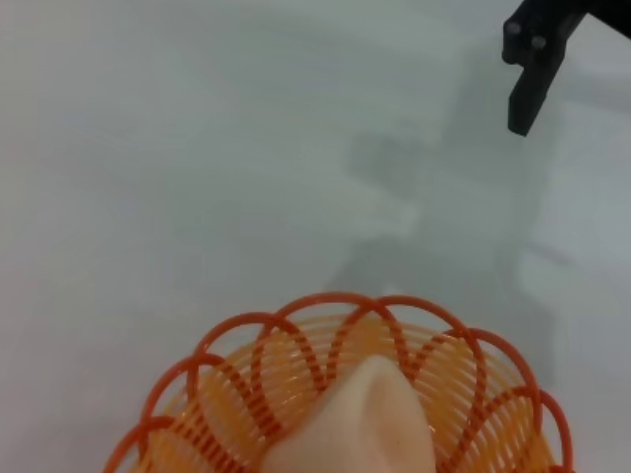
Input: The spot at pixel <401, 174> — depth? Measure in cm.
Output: Looks like 49.6 centimetres.
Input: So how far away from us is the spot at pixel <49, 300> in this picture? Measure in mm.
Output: That's 383 millimetres.
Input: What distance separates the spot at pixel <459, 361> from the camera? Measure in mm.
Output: I'd estimate 330 millimetres.
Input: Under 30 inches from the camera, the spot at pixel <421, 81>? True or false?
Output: true
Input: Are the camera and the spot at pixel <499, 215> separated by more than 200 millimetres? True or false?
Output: true
